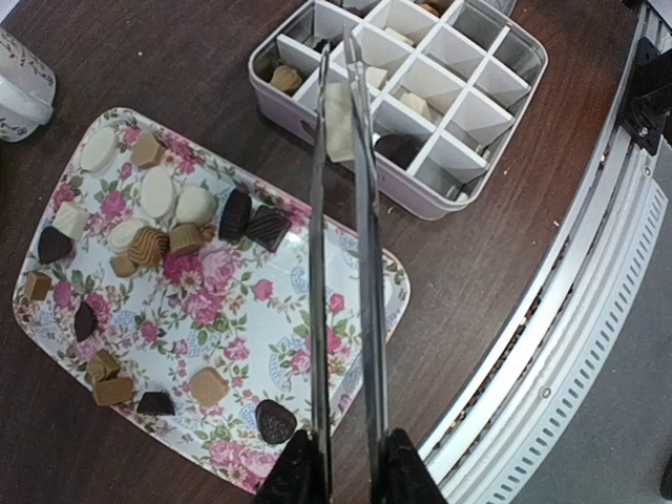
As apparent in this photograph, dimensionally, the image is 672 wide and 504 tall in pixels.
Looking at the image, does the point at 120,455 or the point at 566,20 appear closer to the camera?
the point at 120,455

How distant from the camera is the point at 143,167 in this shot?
0.241 m

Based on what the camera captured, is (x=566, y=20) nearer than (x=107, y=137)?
No

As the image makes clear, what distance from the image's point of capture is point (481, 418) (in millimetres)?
270

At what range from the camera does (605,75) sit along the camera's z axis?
11.86 inches

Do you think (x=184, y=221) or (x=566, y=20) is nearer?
(x=184, y=221)

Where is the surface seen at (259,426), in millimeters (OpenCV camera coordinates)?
(-63, 122, 237)

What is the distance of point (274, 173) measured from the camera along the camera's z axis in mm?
264

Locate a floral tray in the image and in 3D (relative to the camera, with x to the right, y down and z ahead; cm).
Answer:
[215, 305], at (-9.6, 3.2, 24.9)

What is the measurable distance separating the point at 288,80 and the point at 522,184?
216 mm

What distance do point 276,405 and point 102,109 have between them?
0.989ft

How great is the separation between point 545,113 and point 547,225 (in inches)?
4.44

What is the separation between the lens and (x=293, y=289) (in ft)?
0.836

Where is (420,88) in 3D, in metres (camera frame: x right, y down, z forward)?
(0.061, -0.139, 0.257)

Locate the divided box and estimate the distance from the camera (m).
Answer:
(441,205), 0.225 m

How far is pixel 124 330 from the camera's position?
24.2 cm

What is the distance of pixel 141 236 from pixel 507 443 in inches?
13.67

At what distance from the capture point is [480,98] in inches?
8.96

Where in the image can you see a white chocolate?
(338, 125)

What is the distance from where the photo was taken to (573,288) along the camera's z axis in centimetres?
28.5
